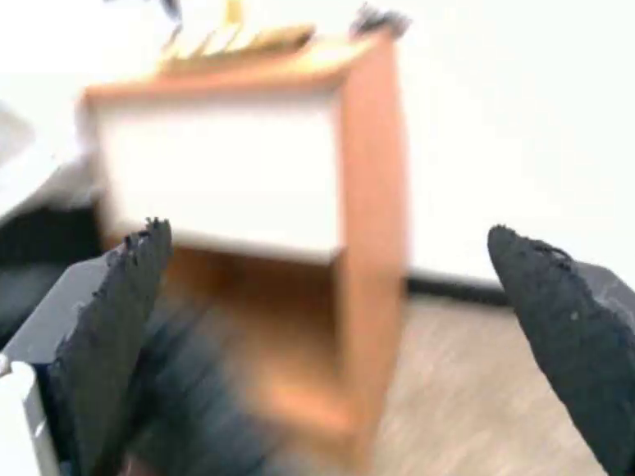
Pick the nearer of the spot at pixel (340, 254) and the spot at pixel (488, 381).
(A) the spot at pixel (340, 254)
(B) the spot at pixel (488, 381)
(A)
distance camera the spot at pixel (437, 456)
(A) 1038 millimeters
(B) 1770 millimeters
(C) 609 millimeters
(C)
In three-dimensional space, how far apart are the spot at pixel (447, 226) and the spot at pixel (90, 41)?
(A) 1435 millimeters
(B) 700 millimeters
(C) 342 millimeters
(B)
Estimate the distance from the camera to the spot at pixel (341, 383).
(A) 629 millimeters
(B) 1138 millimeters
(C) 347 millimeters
(A)
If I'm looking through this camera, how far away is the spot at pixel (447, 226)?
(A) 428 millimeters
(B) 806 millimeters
(B)
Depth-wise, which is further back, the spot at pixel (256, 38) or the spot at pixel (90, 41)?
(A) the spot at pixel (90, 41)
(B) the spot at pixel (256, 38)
(A)
